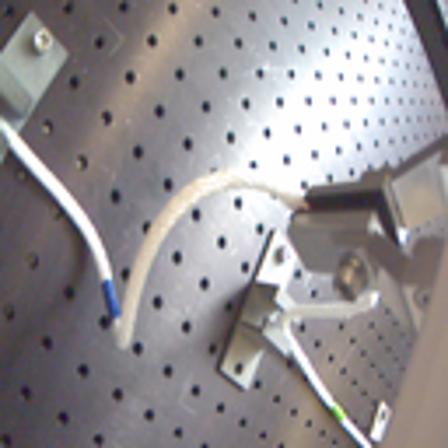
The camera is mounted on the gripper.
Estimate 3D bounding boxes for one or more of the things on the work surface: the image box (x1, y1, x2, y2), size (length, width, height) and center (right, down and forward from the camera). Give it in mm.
- metal bracket: [220, 231, 298, 388]; [93, 34, 29]; [34, 48, 261] mm

